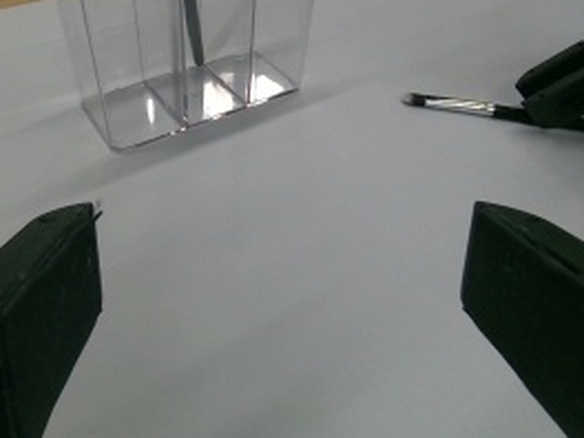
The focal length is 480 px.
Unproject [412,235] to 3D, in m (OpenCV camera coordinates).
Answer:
(0.056, 0.008, 0.235)

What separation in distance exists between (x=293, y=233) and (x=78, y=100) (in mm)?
161

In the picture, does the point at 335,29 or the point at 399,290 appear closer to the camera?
the point at 399,290

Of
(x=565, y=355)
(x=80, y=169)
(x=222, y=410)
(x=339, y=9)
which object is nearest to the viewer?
(x=565, y=355)

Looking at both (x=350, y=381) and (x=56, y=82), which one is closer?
(x=350, y=381)

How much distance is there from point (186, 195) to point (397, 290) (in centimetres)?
10.8

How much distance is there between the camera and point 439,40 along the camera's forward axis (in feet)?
1.21

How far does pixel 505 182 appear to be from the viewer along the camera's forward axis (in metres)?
0.27

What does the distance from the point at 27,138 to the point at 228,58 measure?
121mm

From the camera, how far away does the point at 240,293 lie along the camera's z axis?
0.20 m

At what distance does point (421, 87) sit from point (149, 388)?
25.2 centimetres

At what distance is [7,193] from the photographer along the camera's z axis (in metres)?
0.22

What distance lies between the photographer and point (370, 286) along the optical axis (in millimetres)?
212

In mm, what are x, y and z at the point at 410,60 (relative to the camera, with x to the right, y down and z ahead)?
(82, -112, 346)

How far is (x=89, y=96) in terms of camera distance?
243 millimetres

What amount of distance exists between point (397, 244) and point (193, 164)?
0.361 ft

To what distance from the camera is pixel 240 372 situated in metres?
0.18

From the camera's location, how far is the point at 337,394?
178 mm

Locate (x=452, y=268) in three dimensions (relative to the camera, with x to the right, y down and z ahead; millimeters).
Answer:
(70, 22, 224)

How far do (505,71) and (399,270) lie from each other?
204 mm

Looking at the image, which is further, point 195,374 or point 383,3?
point 383,3

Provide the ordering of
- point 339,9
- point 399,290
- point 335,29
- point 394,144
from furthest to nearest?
point 339,9
point 335,29
point 394,144
point 399,290

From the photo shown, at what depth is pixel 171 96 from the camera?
0.25m
